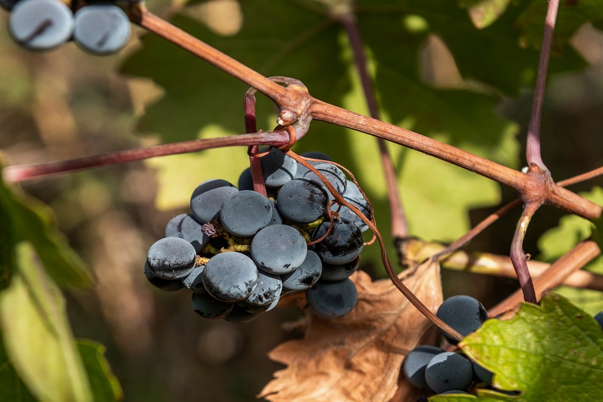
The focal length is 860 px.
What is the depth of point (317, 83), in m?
0.367
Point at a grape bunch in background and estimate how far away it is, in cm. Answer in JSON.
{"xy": [264, 242], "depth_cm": 20.6}
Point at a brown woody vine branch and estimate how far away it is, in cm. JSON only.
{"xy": [505, 268], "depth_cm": 27.7}
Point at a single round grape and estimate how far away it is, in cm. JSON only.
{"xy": [278, 249], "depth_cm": 20.5}
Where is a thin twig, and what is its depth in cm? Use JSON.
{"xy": [141, 155], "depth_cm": 19.2}
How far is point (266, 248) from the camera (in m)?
0.205
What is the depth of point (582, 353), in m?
0.204
